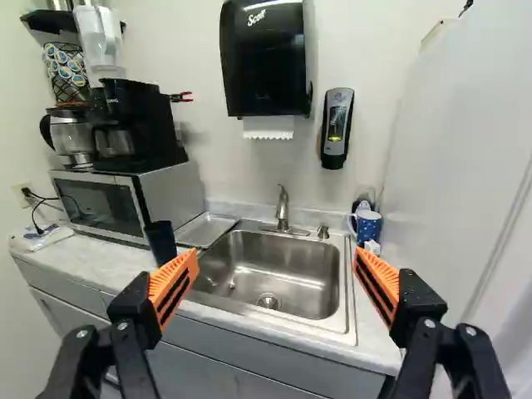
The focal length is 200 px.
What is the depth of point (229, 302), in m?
0.576
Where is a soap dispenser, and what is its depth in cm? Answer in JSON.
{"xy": [337, 129], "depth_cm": 73.3}
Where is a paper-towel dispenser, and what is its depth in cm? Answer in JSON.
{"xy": [263, 63], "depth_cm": 61.2}
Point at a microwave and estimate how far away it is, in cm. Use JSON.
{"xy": [100, 205], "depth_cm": 79.4}
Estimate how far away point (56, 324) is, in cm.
95.9
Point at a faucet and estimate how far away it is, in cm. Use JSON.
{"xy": [284, 209], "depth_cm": 90.3}
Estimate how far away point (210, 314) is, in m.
0.541
